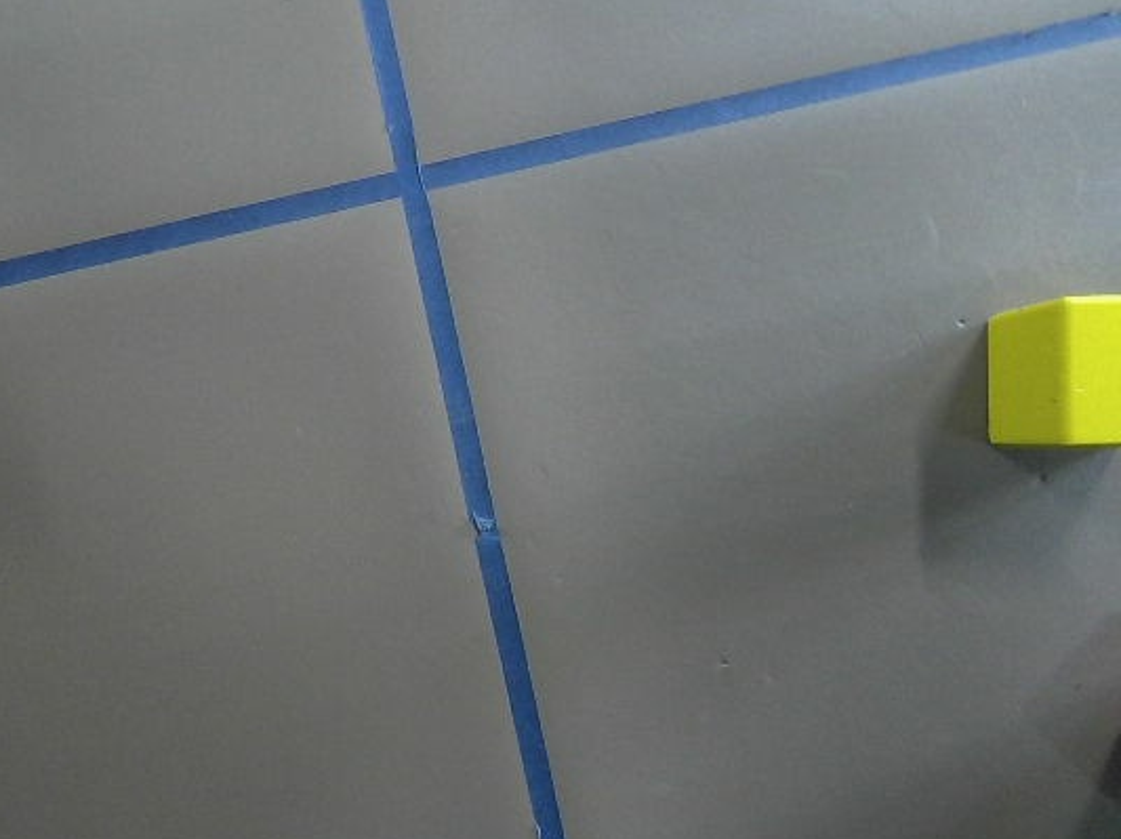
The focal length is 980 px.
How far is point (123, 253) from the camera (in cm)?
37.1
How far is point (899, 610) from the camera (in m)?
0.36
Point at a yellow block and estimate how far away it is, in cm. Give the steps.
Position in the image: (1058, 348)
Opposite edges: (1054, 301), (1054, 444)
Size in the image = 444 − 301 = 143 px
Actual size ≈ 4.7 cm
Depth = focal length × actual size ÷ size in the image = 980 × 4.7 ÷ 143 = 32.2 cm
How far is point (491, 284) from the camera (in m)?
0.37
